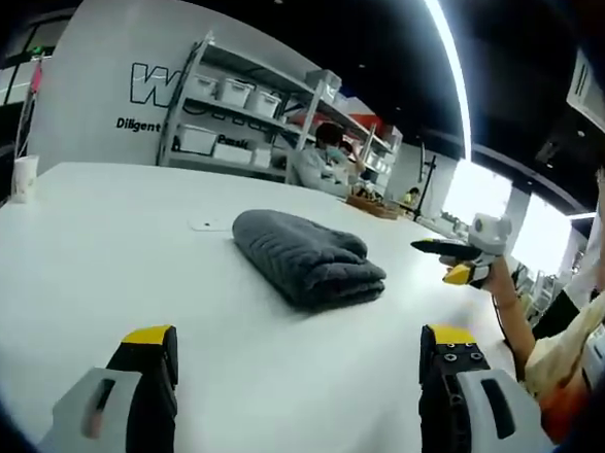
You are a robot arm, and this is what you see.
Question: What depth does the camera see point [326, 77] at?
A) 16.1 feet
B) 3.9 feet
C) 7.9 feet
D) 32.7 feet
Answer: C

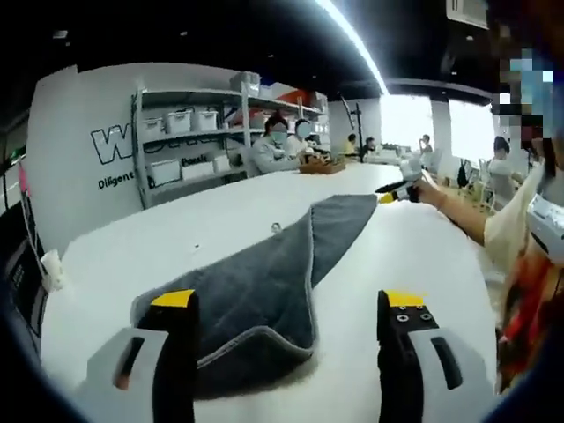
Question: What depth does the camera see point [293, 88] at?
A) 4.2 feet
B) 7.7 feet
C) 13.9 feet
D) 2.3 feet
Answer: C

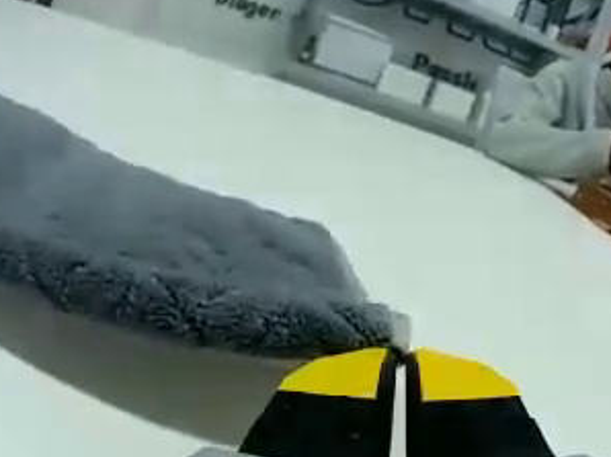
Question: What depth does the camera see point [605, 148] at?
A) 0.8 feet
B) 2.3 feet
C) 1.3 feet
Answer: B

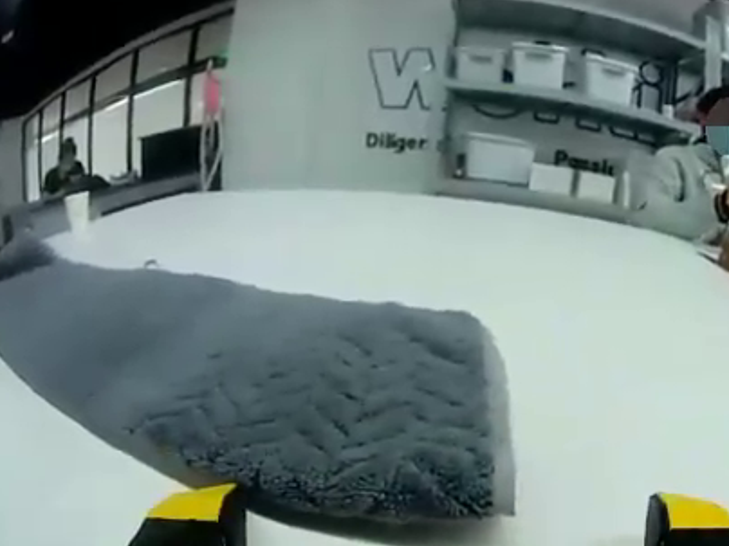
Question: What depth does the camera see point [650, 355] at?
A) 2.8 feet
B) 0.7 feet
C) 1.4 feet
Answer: B

